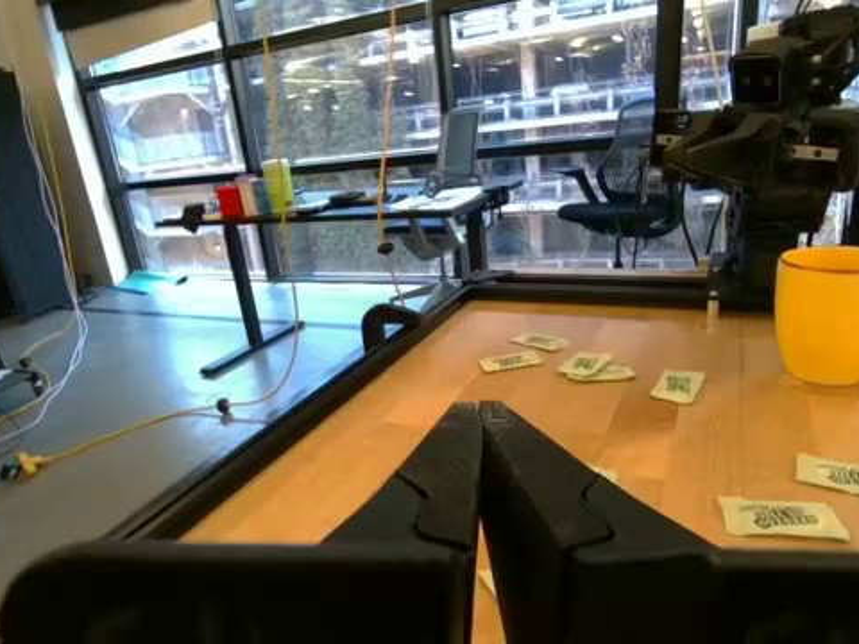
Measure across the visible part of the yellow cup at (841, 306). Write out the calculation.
Physical size ≈ 12.1 cm
Opposite edges: (841, 247), (841, 383)
Apparent size = 383 − 247 = 136 px
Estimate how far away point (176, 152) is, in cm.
415.6
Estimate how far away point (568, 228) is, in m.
3.19
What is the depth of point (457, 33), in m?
3.13
